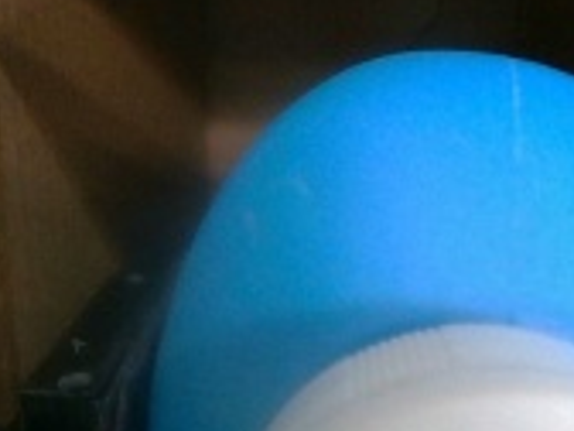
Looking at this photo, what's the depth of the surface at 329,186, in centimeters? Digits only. 7.7
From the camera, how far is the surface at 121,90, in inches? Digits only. 4.9
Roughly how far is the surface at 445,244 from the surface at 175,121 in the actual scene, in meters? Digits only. 0.114
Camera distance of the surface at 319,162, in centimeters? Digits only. 7.8
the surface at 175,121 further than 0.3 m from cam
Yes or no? No.
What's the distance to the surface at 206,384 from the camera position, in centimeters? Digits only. 7.8
